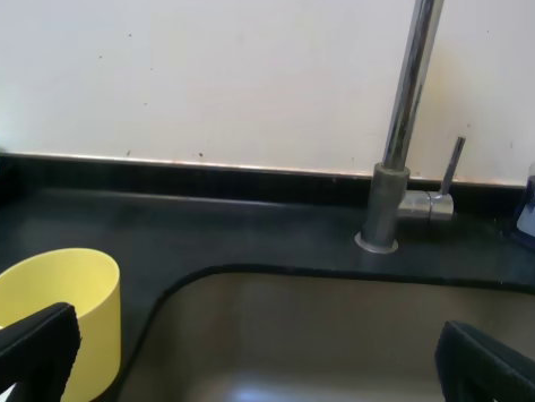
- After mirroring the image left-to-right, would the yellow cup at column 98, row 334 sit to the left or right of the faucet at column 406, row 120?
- right
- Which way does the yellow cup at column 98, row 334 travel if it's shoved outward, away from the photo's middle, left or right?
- left
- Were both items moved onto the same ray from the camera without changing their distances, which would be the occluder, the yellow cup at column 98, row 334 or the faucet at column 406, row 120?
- the yellow cup
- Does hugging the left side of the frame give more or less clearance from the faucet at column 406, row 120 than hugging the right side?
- more
